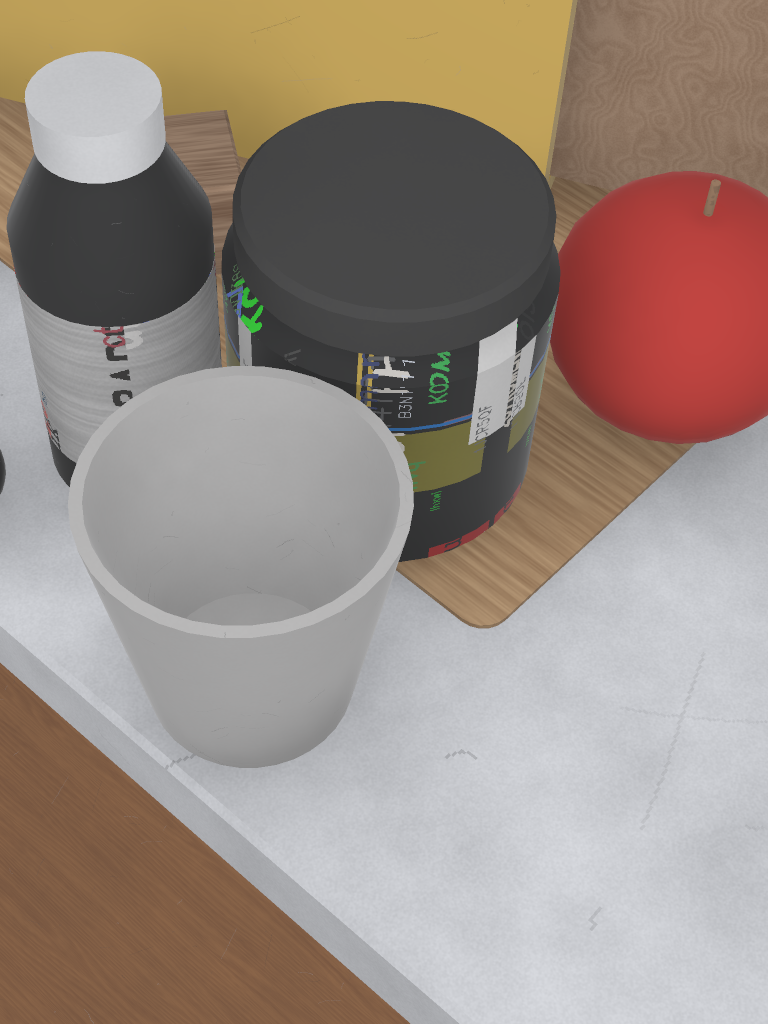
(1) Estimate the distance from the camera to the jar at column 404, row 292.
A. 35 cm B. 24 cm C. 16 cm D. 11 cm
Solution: A
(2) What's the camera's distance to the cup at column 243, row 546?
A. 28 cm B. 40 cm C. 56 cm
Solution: B
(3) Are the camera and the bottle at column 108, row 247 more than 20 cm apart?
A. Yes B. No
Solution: A
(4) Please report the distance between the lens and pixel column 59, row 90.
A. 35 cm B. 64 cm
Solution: A
